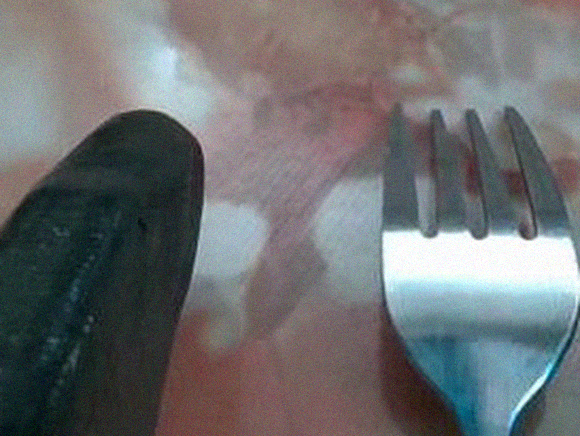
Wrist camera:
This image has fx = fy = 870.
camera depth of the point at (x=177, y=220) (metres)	0.10
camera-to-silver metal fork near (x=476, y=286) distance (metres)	0.11
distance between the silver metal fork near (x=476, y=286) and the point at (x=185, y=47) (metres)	0.07
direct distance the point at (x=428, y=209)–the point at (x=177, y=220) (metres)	0.05
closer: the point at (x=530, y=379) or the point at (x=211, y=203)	point at (x=530, y=379)
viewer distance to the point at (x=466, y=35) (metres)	0.15
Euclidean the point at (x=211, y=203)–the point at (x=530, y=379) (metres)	0.06
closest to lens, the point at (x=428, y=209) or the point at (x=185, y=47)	point at (x=428, y=209)
